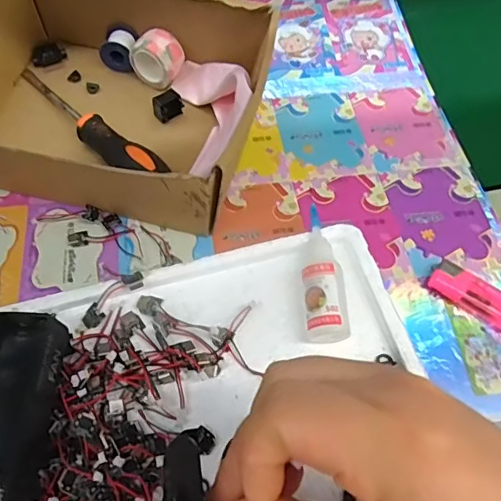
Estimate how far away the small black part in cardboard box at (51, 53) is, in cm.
44.2
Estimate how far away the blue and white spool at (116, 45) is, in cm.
43.1
